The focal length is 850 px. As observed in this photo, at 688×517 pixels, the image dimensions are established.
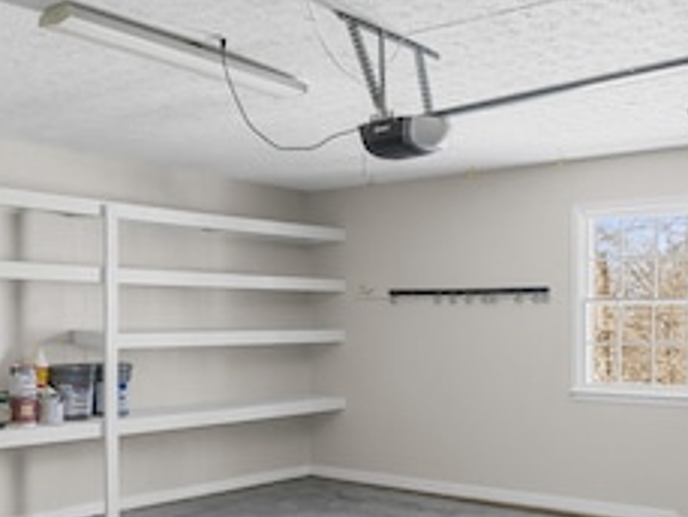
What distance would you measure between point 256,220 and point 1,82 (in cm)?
269

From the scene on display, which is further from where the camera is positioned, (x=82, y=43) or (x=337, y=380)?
(x=337, y=380)

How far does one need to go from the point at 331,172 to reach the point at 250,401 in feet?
6.82

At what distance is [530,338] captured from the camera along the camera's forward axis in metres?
6.37

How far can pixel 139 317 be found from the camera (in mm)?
6843

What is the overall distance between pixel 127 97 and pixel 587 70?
2452 mm

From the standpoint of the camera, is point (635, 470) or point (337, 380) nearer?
point (635, 470)

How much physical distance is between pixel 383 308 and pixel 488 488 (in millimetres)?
1839

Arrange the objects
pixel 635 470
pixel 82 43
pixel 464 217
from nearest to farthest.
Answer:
pixel 82 43
pixel 635 470
pixel 464 217

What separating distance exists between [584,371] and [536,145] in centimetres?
170

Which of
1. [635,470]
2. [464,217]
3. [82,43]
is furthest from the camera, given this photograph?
[464,217]

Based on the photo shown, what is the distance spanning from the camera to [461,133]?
5.41 metres

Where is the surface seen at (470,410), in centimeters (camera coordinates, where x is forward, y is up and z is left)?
(669, -124, -105)

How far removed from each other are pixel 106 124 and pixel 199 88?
1.18 m

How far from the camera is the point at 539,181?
6412mm

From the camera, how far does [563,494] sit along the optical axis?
6.02m

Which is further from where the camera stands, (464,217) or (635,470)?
(464,217)

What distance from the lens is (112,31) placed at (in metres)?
3.66

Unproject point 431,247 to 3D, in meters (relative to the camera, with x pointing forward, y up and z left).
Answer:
(7.07, 0.07, -0.77)

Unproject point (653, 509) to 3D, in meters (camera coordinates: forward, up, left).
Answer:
(5.51, -1.75, -2.17)

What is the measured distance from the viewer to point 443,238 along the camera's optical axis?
6993 mm

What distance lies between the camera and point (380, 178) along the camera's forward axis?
7.28 metres

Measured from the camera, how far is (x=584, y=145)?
18.7 ft
